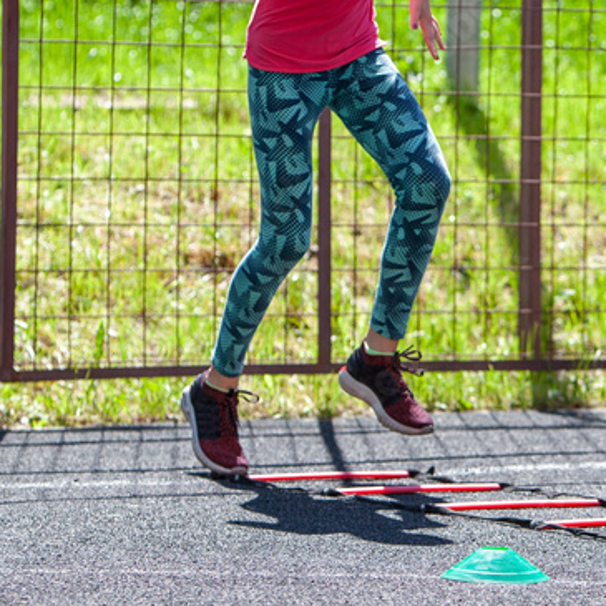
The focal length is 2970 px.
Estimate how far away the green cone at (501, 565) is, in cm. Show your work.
Opposite edges: (440, 577), (548, 577)
Physical span: about 25.0 cm
Span in the image = 548 - 440 = 108 px
Distance = focal length * physical span / span in the image = 2970 * 25.0 / 108 = 687.5 cm
